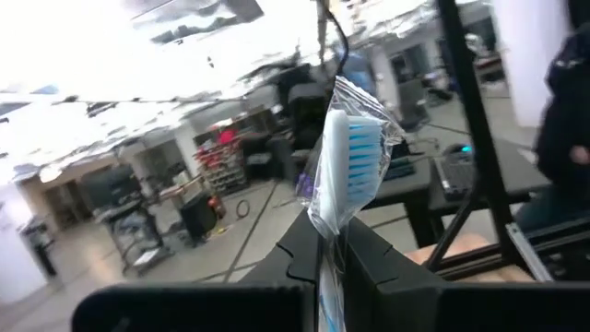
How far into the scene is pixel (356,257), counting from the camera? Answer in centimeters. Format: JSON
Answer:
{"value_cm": 7.1}
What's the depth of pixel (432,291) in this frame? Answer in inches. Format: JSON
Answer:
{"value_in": 1.5}
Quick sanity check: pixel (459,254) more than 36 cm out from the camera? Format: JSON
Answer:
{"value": true}
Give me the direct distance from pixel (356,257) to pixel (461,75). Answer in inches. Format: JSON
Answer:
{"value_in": 24.8}
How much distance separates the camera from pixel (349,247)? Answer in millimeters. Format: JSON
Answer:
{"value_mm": 77}
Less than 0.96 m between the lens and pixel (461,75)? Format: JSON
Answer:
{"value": true}
